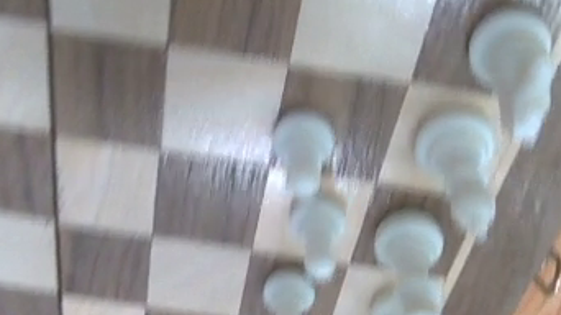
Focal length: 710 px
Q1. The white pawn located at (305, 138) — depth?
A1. approx. 18.4 centimeters

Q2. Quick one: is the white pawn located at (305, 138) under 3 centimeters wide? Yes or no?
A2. yes

